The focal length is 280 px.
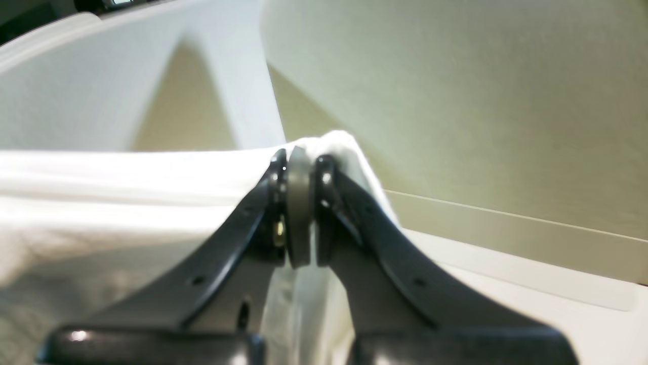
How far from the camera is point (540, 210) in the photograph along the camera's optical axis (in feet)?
1.343

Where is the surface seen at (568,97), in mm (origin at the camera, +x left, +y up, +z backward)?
(-263, 92, -295)

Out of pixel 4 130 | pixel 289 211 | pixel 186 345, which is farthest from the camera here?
pixel 4 130

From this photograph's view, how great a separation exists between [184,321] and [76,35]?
0.416 meters

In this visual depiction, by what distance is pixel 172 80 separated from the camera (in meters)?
0.424

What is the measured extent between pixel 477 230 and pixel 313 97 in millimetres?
362

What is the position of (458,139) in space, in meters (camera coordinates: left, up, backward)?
(-0.186, 0.061, -0.385)

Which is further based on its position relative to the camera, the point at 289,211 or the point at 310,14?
the point at 310,14

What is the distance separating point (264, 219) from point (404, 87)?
340 mm

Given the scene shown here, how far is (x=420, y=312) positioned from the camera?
5.0cm

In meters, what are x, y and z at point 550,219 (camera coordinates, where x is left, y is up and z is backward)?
(-0.338, -0.054, -0.413)

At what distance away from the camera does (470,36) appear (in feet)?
0.977

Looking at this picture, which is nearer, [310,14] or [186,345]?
[186,345]

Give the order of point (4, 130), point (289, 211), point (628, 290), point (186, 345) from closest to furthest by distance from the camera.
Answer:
point (186, 345) → point (289, 211) → point (4, 130) → point (628, 290)

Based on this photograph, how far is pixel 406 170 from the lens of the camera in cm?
46.1

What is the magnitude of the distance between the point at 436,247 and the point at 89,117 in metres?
0.579

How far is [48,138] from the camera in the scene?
31.5 centimetres

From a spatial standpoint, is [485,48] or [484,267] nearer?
[485,48]

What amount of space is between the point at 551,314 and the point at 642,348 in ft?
0.347

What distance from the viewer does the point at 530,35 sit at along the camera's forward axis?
27.5 centimetres

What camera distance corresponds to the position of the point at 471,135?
37.3 centimetres

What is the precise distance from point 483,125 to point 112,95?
1.589 feet

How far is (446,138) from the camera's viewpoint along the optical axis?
39.2cm
